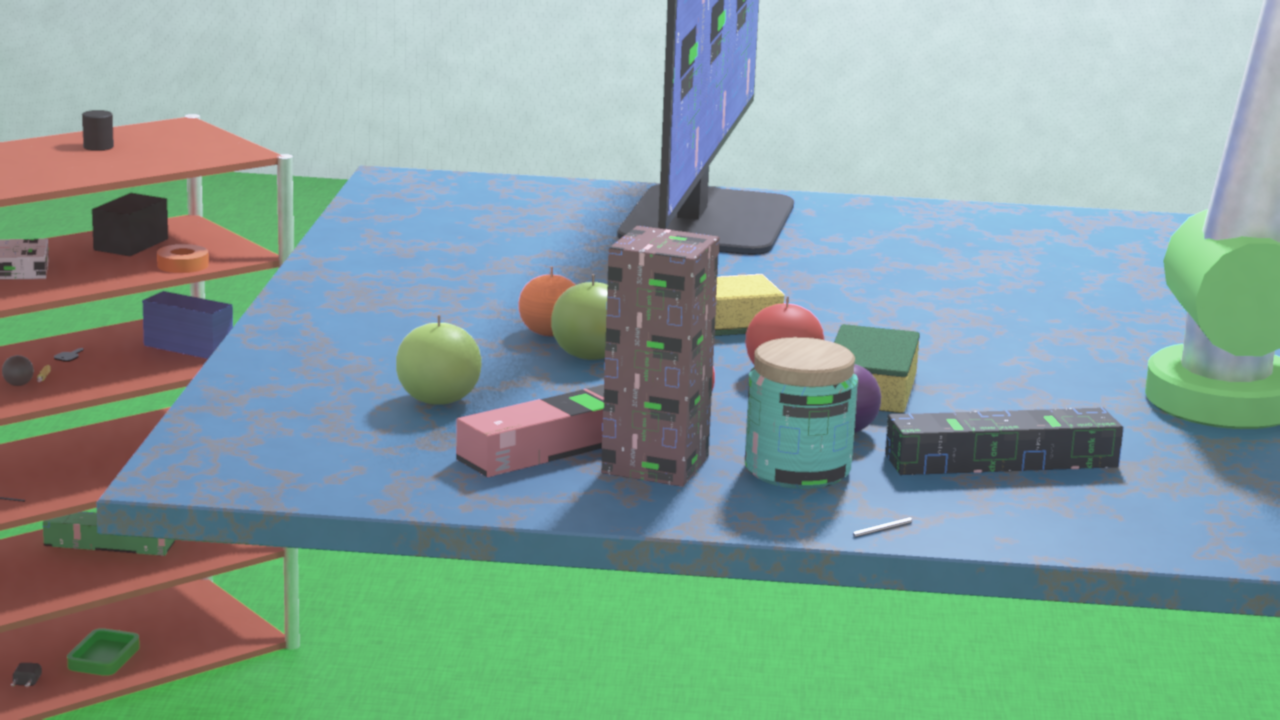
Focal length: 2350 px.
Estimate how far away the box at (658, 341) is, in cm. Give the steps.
True size: about 20.4 cm
Opposite edges: (652, 481), (664, 229)
Size in pixels = sqrt((664 - 652)^2 + (481 - 229)^2) = 252 px
Depth = focal length * true size / size in pixels = 2350 * 20.4 / 252 = 190.2 cm
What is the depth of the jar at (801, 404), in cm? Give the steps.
True size: about 12.4 cm
Opposite edges: (796, 488), (806, 338)
Size in pixels = sqrt((806 - 796)^2 + (488 - 338)^2) = 150 px
Depth = focal length * true size / size in pixels = 2350 * 12.4 / 150 = 194.3 cm
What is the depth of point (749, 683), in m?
3.248
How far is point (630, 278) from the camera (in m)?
1.856
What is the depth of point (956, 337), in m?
2.274
